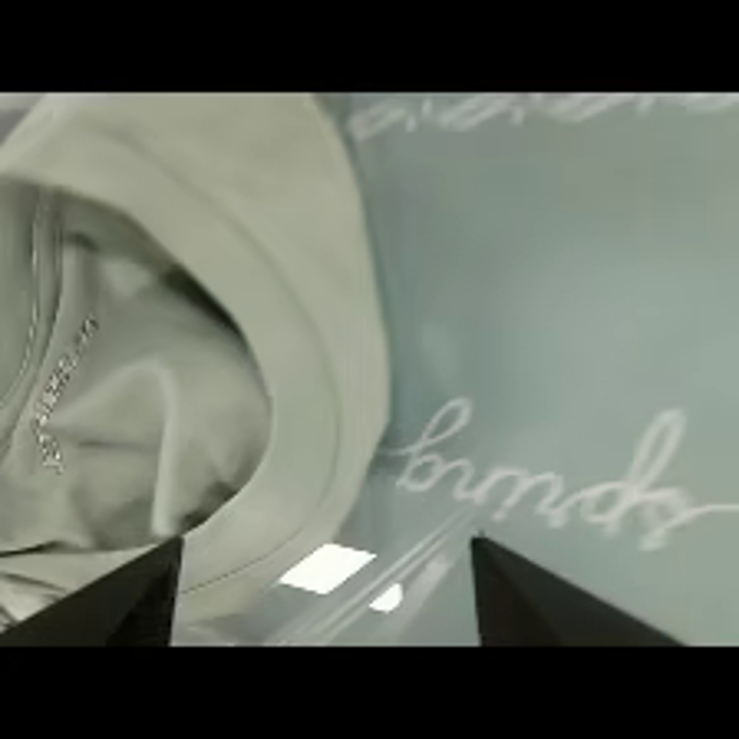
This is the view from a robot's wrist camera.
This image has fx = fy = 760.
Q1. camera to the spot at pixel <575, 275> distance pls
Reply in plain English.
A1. Roughly 22.7 centimetres from the viewpoint.

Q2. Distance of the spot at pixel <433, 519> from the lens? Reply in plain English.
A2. I'd estimate 27.5 centimetres.

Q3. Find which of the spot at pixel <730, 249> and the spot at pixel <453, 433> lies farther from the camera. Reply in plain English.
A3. The spot at pixel <453, 433> is more distant.

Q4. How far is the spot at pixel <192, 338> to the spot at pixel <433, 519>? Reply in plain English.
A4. It's about 11.3 centimetres.

